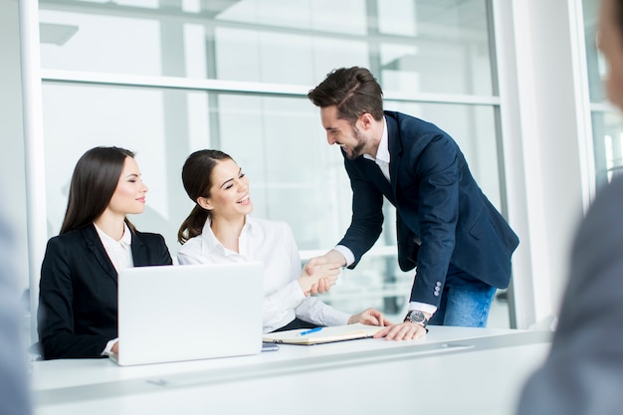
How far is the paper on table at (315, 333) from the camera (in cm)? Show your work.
Opposite edges: (262, 342), (383, 329)
Actual size: about 37.3 cm
Size in the image = sqrt((383 - 262)^2 + (342 - 329)^2) = 122 px
Focal length: about 730 px
Distance = focal length * actual size / size in the image = 730 * 37.3 / 122 = 223.2 cm
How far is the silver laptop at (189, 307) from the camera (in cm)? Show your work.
Opposite edges: (117, 317), (262, 311)
Actual size: about 36.5 cm
Size in the image = sqrt((262 - 117)^2 + (317 - 311)^2) = 145 px
Distance = focal length * actual size / size in the image = 730 * 36.5 / 145 = 183.8 cm
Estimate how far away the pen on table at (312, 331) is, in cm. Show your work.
Opposite edges: (299, 334), (321, 329)
Actual size: about 7.2 cm
Size in the image = sqrt((321 - 299)^2 + (334 - 329)^2) = 23 px
Distance = focal length * actual size / size in the image = 730 * 7.2 / 23 = 228.5 cm
